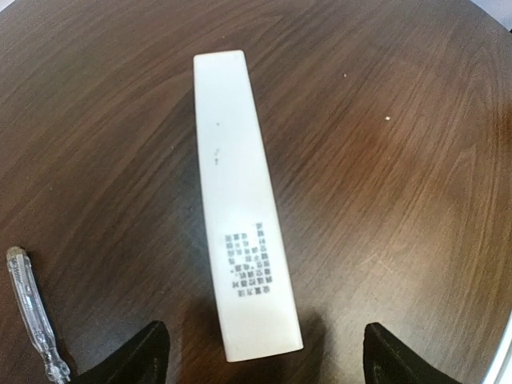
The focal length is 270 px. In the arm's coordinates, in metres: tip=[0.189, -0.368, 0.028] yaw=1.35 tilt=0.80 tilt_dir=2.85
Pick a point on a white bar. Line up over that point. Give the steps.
White bar: at (257, 311)
Where the gripper would land: (265, 339)
Offset right in the picture: about -0.004 m
Offset up in the picture: about 0.011 m
Picture right, in the arm's axes = (cos(yaw), sin(yaw)) = (cos(1.35), sin(1.35)) = (0.219, 0.976)
Picture up, in the arm's axes = (-sin(yaw), cos(yaw)) = (-0.976, 0.219)
Move = offset right * picture right + offset up * picture up = -0.004 * (0.219, 0.976) + 0.011 * (-0.976, 0.219) = (-0.012, -0.001) m
Target = tip + move = (0.189, -0.368) + (-0.012, -0.001) = (0.177, -0.369) m
Length of the move = sqrt((-0.012)^2 + (-0.001)^2) = 0.012 m
Already lined up (within 0.02 m)? 0.012 < 0.02, so yes
